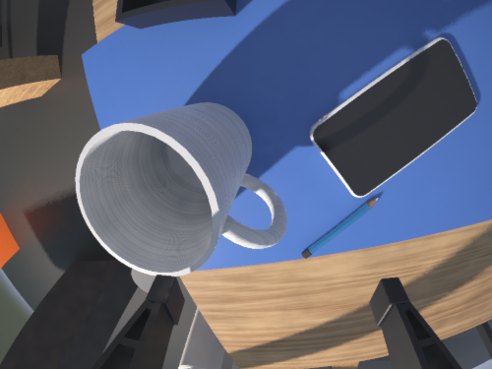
the phone sideways distance from gripper - Right: 9.5 centimetres
sideways move to the pencil - Right: 6.0 centimetres
fingertip-to-mug lateral offset - Left: 8.6 centimetres
tool tip to the mug along axis - 8.5 centimetres
the spot at pixel (296,326) distance from fingertips - 24.2 centimetres
gap fingertips the spot at pixel (445,215) - 21.8 centimetres
the spot at pixel (88,183) side relative to gripper (left/right) - Left
